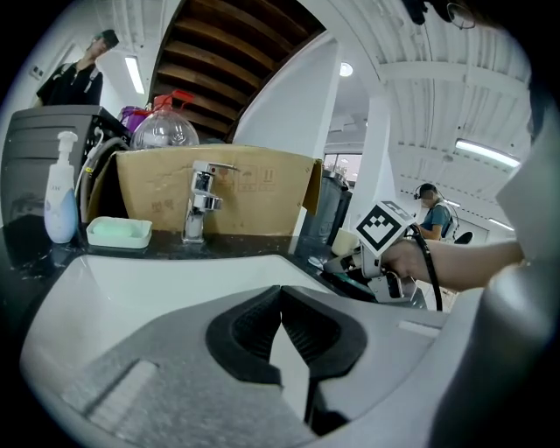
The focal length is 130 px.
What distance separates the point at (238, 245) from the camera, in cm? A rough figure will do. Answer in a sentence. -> The range from the camera to the point at (238, 245) is 32 cm.
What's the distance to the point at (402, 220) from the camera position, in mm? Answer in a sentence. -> In this image, the depth of the point at (402, 220) is roughly 147 mm.
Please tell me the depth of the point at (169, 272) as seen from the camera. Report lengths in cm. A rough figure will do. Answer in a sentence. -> The z-distance from the camera to the point at (169, 272) is 16 cm.
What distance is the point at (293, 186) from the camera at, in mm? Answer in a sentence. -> The point at (293, 186) appears at a camera distance of 420 mm.
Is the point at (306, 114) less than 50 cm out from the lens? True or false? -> false
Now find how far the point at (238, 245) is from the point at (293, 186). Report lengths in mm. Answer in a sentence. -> From the point at (293, 186) to the point at (238, 245) it is 250 mm.
